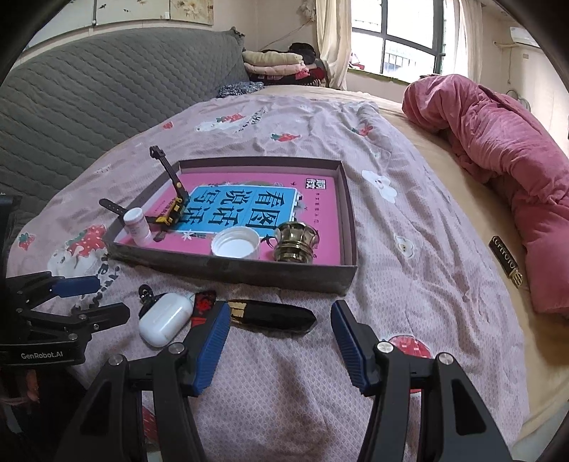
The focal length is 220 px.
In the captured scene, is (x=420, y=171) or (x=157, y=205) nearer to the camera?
(x=157, y=205)

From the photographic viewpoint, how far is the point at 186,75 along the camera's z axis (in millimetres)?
814

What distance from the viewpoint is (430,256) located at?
22.7 centimetres

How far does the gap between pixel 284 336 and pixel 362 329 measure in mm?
102

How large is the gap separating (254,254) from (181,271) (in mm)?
81

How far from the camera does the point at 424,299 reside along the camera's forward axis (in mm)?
189

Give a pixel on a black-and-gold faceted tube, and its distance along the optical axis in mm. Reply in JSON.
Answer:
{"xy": [274, 314], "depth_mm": 174}

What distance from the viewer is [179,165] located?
36.7cm

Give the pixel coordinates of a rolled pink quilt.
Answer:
[497,167]

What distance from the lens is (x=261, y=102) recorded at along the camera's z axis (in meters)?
0.736

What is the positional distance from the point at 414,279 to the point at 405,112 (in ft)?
3.246

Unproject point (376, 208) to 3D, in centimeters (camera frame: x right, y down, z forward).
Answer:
(12.9, -5.5, 27.7)

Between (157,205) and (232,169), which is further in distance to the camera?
(232,169)

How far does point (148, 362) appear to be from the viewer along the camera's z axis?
6.7cm

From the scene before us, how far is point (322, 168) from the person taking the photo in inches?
13.35

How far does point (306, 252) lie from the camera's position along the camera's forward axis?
18.6 cm

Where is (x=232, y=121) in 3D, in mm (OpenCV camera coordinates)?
(-160, -412, 605)

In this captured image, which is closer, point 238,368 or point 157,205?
point 238,368

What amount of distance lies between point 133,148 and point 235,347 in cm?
66.9
